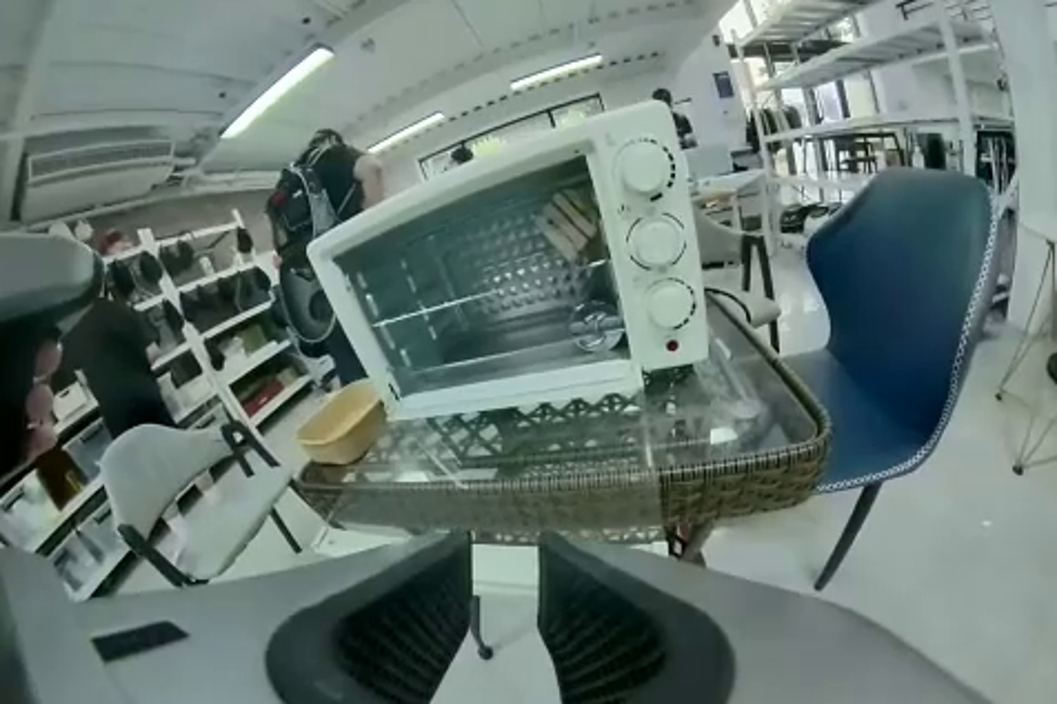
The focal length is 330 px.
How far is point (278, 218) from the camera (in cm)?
135.7
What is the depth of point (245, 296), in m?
2.729
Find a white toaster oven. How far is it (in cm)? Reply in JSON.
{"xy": [538, 274], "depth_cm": 57.2}
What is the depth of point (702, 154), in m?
2.288
